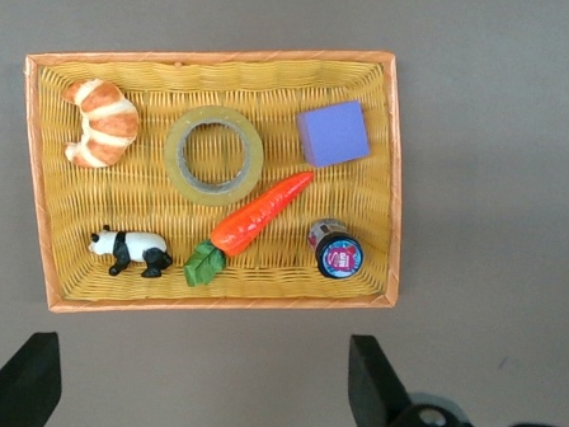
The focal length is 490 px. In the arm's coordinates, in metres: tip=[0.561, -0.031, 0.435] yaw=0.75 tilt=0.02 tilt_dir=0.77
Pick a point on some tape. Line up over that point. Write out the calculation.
Tape: pixel (219, 195)
Spot straight below the gripper: (221, 203)
Error right in the picture ≈ -0.002 m
Error up in the picture ≈ 0.010 m
Picture right, in the arm's axes = (cos(yaw), sin(yaw)) = (cos(0.75), sin(0.75)) = (0.732, 0.682)
Picture up, in the arm's axes = (-sin(yaw), cos(yaw)) = (-0.682, 0.732)
Move = error right × picture right + error up × picture up = -0.002 × (0.732, 0.682) + 0.010 × (-0.682, 0.732) = (-0.008, 0.006) m
Goal = tip + move = (0.561, -0.031) + (-0.008, 0.006) = (0.553, -0.025) m
Distance to move = √((-0.008)² + 0.006²) = 0.010 m
Already lined up (within 0.02 m)? 0.010 < 0.02, so yes
